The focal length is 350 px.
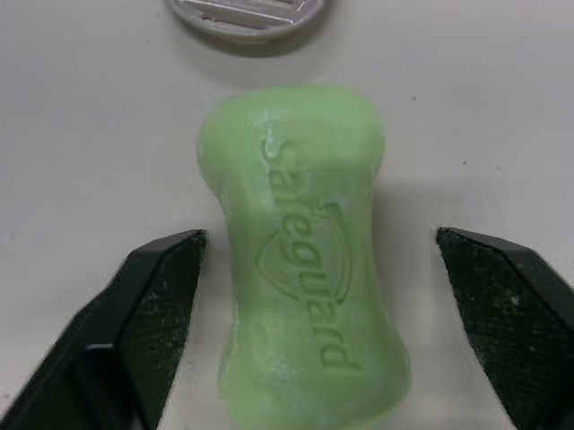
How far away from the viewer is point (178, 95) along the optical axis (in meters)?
0.11

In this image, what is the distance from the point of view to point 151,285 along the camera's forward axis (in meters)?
0.07

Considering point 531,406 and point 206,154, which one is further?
point 206,154

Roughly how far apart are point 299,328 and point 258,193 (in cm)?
3.3

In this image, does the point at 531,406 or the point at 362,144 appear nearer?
the point at 531,406

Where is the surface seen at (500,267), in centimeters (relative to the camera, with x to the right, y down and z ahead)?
(4.4, 1.1, 7.2)

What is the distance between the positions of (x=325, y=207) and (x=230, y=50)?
0.07 metres

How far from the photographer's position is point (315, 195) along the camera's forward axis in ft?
0.27

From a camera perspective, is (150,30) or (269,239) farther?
(150,30)

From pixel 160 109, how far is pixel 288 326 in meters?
0.08

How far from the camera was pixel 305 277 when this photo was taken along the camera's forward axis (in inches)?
3.17

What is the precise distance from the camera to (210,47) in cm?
11.5

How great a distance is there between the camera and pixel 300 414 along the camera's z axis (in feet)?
0.25

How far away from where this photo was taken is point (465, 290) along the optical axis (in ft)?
0.28

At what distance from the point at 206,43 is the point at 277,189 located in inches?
2.56

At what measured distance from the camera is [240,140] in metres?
0.09

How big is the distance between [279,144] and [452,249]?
0.05m

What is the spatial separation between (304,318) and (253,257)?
0.02 m

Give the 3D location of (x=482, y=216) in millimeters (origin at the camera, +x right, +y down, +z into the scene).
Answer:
(61, 0, 110)

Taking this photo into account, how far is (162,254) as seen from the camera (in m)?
0.07

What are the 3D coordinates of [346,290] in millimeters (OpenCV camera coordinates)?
(13, 17, 81)
